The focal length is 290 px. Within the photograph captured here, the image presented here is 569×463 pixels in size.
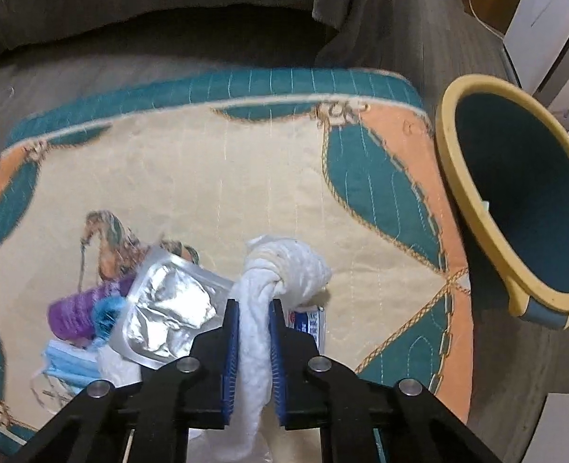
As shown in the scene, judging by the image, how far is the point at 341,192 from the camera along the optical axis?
210mm

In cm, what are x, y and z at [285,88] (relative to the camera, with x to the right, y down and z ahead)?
(0.3, -12.8, 23.8)

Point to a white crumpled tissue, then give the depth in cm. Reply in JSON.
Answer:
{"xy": [286, 271], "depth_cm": 14.3}

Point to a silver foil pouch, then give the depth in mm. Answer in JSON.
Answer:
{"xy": [168, 309], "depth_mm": 144}

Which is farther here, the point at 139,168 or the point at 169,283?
the point at 139,168

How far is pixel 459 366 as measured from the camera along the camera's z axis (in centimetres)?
16.2

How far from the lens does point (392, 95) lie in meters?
0.242

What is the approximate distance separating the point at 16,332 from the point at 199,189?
0.730 feet

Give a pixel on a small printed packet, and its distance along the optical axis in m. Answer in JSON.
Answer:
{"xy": [309, 323], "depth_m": 0.172}

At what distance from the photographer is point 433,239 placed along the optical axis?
0.635 ft

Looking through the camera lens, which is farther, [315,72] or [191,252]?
[315,72]

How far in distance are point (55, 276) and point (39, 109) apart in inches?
30.68

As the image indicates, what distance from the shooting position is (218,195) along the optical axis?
8.43 inches

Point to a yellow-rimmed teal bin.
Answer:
[526, 196]

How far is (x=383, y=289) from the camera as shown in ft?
0.602

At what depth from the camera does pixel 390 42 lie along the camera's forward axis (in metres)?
0.653

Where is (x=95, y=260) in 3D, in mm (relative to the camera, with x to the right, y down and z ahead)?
(-151, 23, 197)

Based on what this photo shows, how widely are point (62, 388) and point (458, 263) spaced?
12.81 inches

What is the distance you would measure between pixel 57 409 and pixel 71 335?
0.262 ft

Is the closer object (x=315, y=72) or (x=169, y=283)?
(x=169, y=283)

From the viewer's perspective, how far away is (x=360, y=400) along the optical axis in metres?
0.063
